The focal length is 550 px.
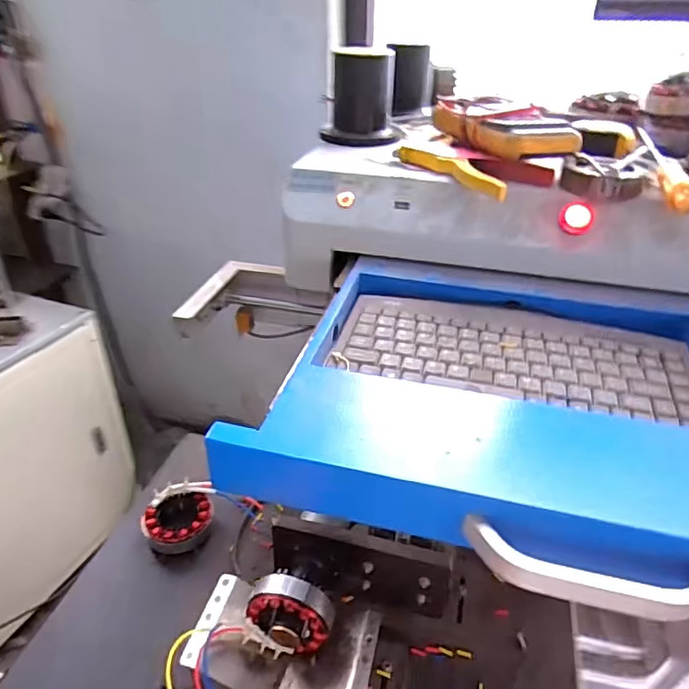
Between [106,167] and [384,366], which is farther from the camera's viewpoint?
[106,167]

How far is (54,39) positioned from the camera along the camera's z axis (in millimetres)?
1477

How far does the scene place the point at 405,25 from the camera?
1280 millimetres

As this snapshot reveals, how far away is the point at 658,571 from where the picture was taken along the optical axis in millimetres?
303

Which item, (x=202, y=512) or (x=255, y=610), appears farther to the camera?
(x=202, y=512)

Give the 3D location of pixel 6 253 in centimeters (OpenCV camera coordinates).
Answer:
(-99.2, -26.6, 160.2)

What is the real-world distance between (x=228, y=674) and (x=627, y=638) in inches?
17.19

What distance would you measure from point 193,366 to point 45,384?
3.075 ft

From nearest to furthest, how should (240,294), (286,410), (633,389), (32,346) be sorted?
(286,410) → (633,389) → (240,294) → (32,346)

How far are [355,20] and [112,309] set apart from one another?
1.270 m

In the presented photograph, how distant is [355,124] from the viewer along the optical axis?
2.279 ft

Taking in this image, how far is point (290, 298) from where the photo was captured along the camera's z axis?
2.305 feet

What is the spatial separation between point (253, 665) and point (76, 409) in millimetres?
994

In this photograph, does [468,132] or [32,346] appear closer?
[468,132]

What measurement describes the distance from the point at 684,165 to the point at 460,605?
535 millimetres

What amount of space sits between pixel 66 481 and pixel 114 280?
2.605ft

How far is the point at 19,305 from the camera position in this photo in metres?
1.315

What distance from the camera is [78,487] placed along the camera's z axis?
1403 mm

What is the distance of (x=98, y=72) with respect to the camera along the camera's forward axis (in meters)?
1.539

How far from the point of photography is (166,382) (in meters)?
2.173

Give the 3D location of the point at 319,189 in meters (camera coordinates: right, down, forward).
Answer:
(-0.026, -0.166, 0.585)

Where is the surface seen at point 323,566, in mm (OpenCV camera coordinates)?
(-22, 237, 582)

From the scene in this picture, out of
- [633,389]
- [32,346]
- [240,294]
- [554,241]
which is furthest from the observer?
[32,346]
